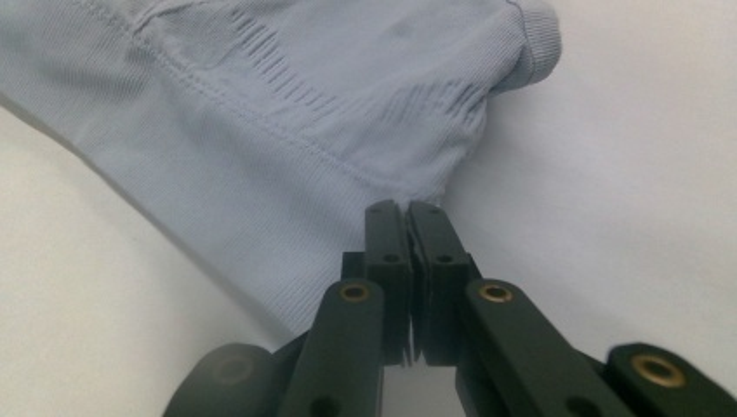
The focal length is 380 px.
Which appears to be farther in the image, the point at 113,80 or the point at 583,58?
the point at 583,58

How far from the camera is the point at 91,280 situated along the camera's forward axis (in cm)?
14.2

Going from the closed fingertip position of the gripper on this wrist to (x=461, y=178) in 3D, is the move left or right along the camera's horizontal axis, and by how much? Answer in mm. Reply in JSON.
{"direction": "right", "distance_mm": 32}

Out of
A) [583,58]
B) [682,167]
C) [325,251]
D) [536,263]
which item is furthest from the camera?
[583,58]

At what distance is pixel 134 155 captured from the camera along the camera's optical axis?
16.1 cm

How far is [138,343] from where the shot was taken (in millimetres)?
131

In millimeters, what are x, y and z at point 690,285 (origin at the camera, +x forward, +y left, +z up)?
(138, -119, -29)

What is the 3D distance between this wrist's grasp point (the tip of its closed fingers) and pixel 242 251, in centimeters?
5.3

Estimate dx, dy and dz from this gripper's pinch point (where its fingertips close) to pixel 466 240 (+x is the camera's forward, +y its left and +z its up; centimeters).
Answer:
(3.7, -3.0, -0.6)

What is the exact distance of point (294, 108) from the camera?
0.144 m

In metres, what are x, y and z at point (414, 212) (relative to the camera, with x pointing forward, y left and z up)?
(0.096, -0.012, -0.001)

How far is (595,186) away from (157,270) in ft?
0.597

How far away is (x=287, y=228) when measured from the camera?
0.125 metres

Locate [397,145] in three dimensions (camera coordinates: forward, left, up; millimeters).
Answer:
(123, -9, 20)

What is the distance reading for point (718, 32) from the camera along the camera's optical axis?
0.212m

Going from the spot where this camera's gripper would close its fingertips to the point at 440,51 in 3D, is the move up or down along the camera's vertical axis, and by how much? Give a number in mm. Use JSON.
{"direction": "up", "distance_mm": 63}

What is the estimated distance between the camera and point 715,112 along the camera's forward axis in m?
0.182

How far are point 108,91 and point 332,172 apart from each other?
126mm

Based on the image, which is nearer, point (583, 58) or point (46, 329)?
point (46, 329)

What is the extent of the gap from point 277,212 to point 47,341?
93 millimetres

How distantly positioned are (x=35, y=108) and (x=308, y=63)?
13.2 cm

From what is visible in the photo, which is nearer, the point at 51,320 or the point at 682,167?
the point at 51,320

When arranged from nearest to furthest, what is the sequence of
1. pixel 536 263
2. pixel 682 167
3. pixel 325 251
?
pixel 325 251 → pixel 536 263 → pixel 682 167

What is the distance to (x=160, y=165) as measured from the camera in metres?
0.155

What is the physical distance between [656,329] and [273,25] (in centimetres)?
19.4

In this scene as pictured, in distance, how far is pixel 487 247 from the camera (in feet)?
0.483

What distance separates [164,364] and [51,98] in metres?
0.139
